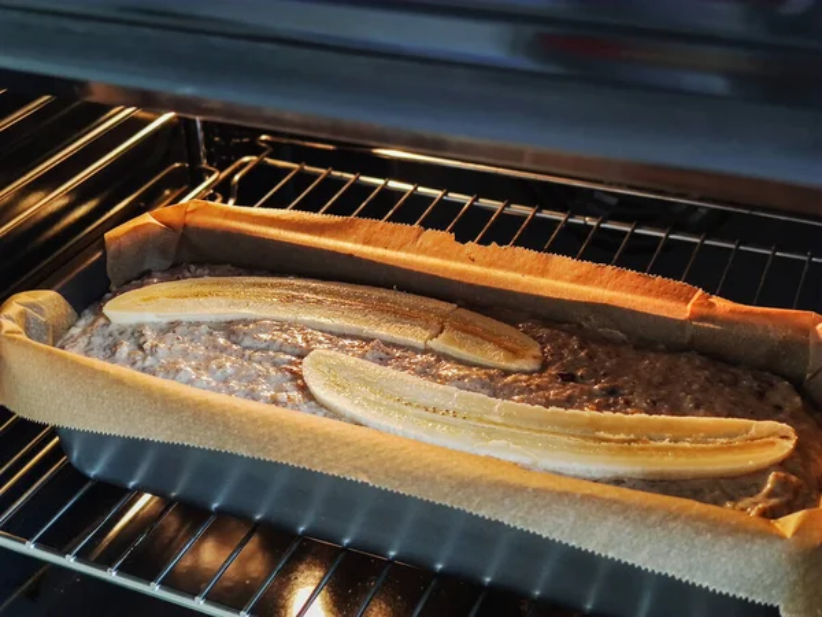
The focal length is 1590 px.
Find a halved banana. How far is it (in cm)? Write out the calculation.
Location: (541, 428)
Opposite edges: (311, 391), (784, 457)
Size in the image = sqrt((784 - 311)^2 + (457 - 391)^2) = 478 px
Real size ≈ 15.5 cm
Depth = focal length * real size / size in the image = 1590 * 15.5 / 478 = 51.6 cm
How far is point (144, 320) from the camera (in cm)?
58.6
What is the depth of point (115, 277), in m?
0.610
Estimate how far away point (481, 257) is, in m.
0.595
